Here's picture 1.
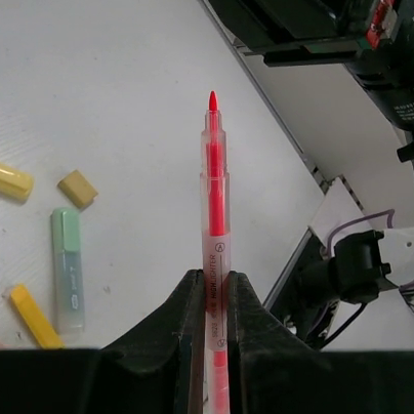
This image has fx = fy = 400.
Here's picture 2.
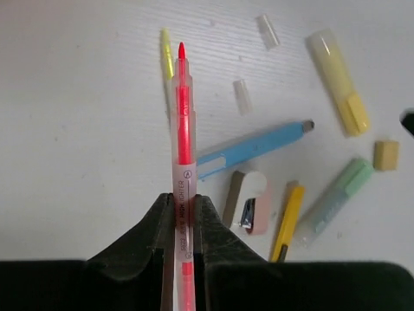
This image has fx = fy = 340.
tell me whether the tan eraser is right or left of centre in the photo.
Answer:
right
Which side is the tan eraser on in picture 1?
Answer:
left
